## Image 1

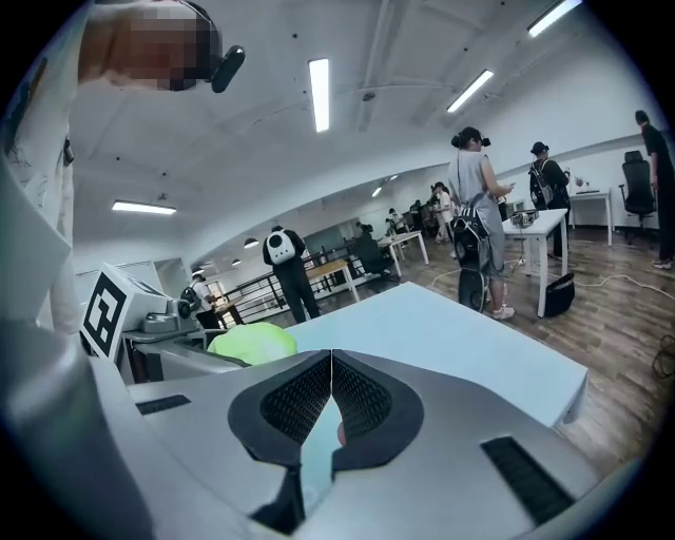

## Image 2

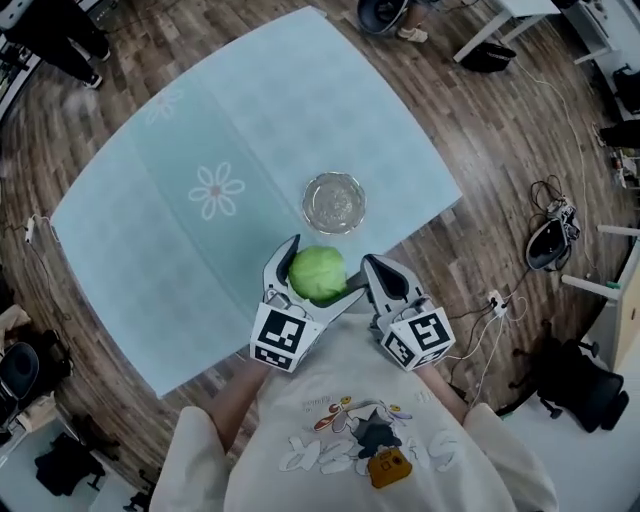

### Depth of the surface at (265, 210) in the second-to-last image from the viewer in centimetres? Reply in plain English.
The depth is 297 cm.

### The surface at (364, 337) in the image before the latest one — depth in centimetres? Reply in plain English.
51 cm from the camera.

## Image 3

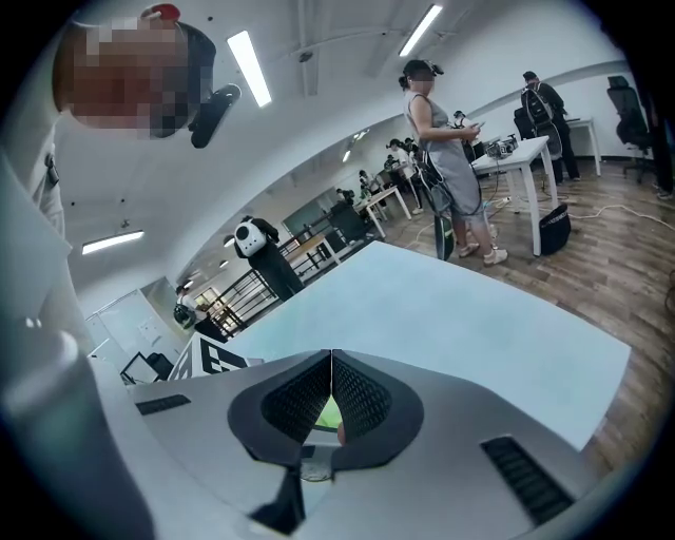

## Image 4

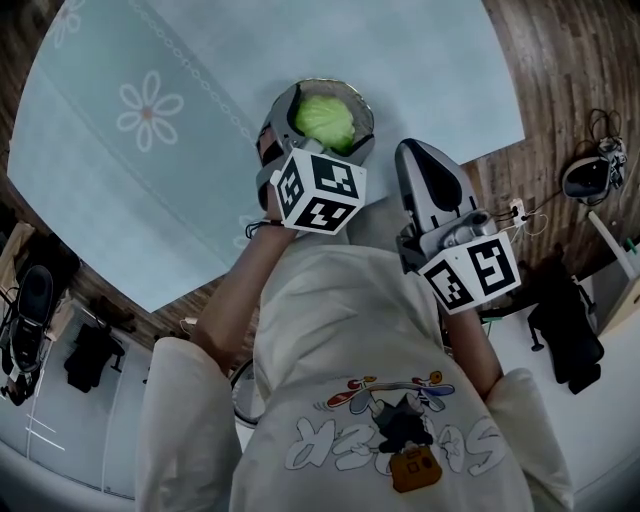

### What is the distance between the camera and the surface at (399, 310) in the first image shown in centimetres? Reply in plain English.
59 cm or so.

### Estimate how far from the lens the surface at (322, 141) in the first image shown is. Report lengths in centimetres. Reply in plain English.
270 cm from the camera.

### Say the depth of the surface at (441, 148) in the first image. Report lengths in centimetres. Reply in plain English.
Roughly 300 cm from the viewpoint.

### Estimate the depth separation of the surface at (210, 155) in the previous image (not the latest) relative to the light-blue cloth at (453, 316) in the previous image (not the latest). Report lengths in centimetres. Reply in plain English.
by 190 cm

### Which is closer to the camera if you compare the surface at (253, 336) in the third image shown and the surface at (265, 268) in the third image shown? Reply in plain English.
The surface at (253, 336) in the third image shown, I think.

